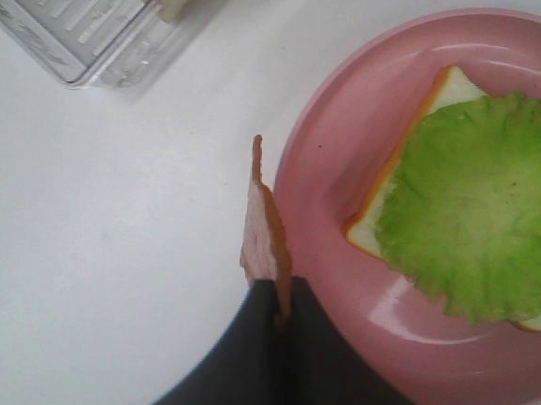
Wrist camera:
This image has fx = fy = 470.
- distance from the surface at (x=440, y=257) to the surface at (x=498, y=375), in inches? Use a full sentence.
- The estimated distance from the surface at (x=498, y=375) to the surface at (x=440, y=257) is 3.0in.
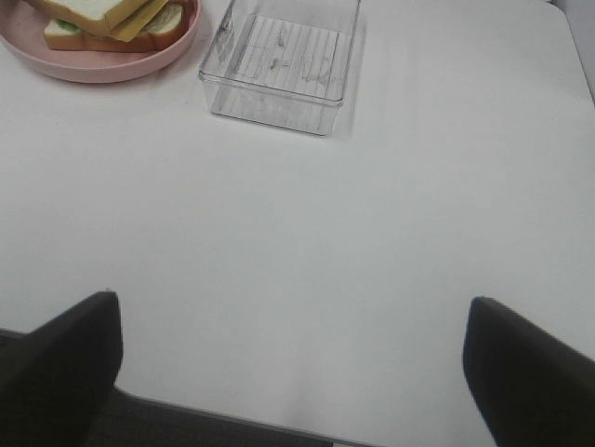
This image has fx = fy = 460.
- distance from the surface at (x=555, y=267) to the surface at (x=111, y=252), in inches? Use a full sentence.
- The estimated distance from the surface at (x=111, y=252) to the surface at (x=555, y=267) is 14.1in.
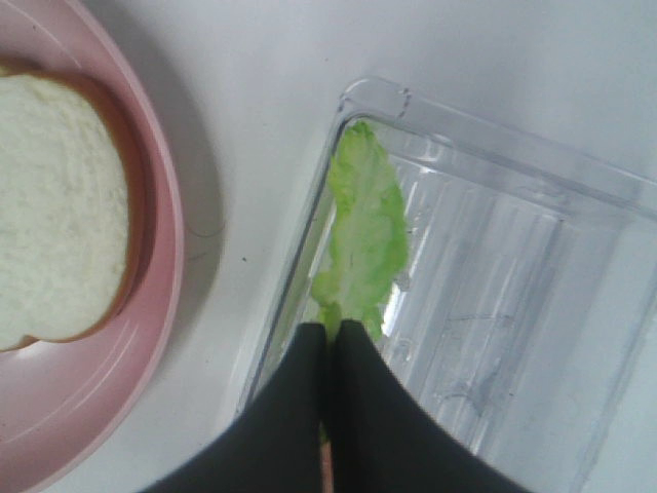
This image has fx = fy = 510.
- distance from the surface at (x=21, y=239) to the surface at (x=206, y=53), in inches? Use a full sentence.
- The estimated distance from the surface at (x=206, y=53) to the surface at (x=21, y=239) is 3.6in.
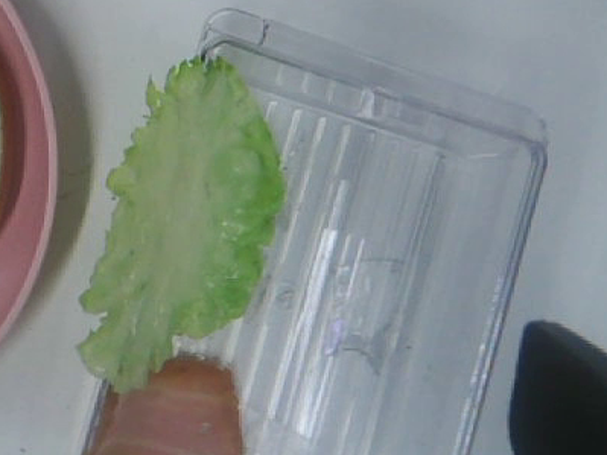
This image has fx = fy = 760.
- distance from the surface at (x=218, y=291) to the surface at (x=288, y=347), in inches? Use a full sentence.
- The estimated distance from the surface at (x=288, y=347) to the surface at (x=218, y=291) is 1.6in.
